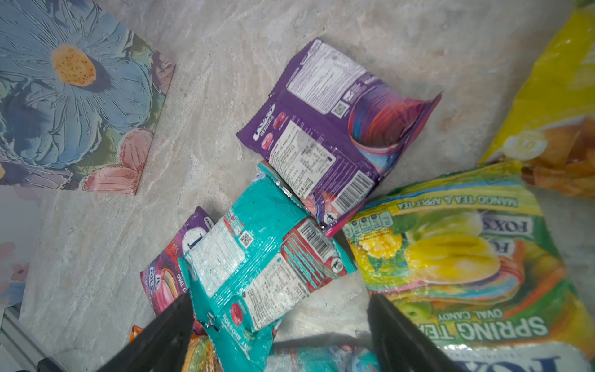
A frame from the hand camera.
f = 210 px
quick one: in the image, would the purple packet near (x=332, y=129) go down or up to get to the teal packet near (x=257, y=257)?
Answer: down
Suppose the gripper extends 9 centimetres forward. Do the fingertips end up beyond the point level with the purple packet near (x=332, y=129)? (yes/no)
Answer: no
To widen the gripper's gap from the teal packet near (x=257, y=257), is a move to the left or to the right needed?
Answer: right
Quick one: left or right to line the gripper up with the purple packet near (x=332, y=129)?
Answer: right
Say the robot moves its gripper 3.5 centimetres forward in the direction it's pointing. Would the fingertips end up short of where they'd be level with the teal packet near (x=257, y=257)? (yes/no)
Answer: yes
